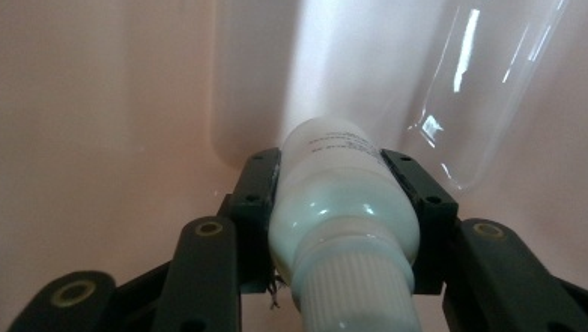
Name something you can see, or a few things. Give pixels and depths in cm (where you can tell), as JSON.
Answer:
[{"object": "clear tube", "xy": [487, 78]}, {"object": "white bottle", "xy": [343, 223], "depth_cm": 6.9}]

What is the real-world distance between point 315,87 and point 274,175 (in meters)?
0.07

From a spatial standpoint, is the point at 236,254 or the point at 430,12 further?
the point at 430,12

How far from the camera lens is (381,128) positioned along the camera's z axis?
15.8 centimetres

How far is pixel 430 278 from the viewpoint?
82 millimetres

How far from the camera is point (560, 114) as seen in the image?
0.463 feet

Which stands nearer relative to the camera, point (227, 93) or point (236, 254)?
point (236, 254)

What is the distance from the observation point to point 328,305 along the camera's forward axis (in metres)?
0.06

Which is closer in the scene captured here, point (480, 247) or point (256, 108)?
point (480, 247)

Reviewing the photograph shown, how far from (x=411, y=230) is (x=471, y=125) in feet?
0.35

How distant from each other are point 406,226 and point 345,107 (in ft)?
0.30

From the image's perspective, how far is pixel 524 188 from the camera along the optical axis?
158 millimetres

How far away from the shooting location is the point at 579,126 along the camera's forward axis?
13.8 centimetres

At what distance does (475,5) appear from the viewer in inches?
5.18

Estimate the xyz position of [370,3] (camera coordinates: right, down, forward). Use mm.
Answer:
(32, -67, 133)

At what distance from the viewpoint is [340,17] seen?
136 mm

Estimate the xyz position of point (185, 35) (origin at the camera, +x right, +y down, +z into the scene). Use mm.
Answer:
(-46, -56, 138)

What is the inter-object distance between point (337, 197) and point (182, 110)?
0.11 meters
